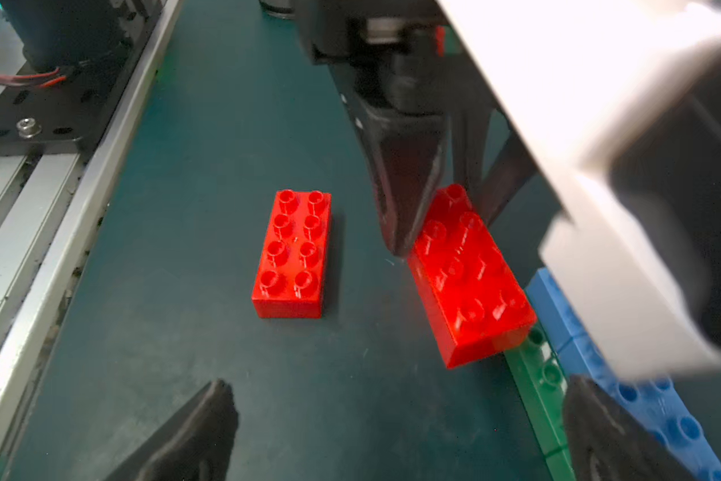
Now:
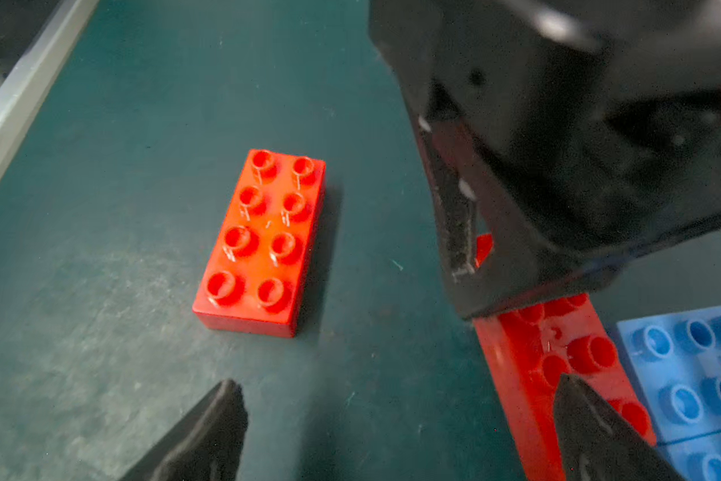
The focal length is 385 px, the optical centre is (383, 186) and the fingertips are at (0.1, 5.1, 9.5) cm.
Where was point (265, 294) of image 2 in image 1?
[300, 281]
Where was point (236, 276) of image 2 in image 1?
[279, 272]
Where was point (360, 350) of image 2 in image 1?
[368, 321]
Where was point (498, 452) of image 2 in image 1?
[471, 378]
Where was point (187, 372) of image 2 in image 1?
[249, 347]
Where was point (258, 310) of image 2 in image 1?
[297, 293]
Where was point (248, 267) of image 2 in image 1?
[286, 267]
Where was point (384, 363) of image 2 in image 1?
[385, 328]
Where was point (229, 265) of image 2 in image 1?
[273, 266]
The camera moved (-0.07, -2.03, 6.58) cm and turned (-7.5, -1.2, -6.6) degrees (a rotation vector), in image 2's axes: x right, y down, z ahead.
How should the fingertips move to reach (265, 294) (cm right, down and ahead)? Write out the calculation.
In image 1: (300, 281)
Lens distortion: small
With the camera's turn undone = (300, 281) rotated by (7.5, 1.2, 6.6) degrees = (303, 219)
Disparity in y = 219 - 294 = -75 px
Pixels from centre = 219 - 186 = 33 px
Depth = (focal length · move down - pixels from centre · move ahead) / disparity = (385 · (-2.03) - 33 · 6.58) / (-75) = (-781.55 - 217.14) / (-75) = -998.69 / (-75) = 13.3 cm
Right of the camera ≈ -4.1 cm
Down from the camera ≈ 3.4 cm
Offset = (right, down, depth) - fingertips = (-4.1, 3.4, 13.3) - (0.1, 5.1, 9.5) = (-4.2, -1.7, 3.8) cm
Would closing now pinch that exact spot? no
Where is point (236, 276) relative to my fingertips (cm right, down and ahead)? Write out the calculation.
In image 1: (279, 272)
Lens distortion: small
With the camera's turn undone = (279, 272) rotated by (7.5, 1.2, 6.6) degrees = (283, 208)
Disparity in y = 208 - 276 = -68 px
Pixels from centre = 208 - 186 = 22 px
Depth = (focal length · move down - pixels from centre · move ahead) / disparity = (385 · (-2.03) - 22 · 6.58) / (-68) = (-781.55 - 144.76) / (-68) = -926.31 / (-68) = 13.6 cm
Right of the camera ≈ -5.2 cm
Down from the camera ≈ 2.9 cm
Offset = (right, down, depth) - fingertips = (-5.2, 2.9, 13.6) - (0.1, 5.1, 9.5) = (-5.3, -2.2, 4.1) cm
Would closing now pinch that exact spot? no
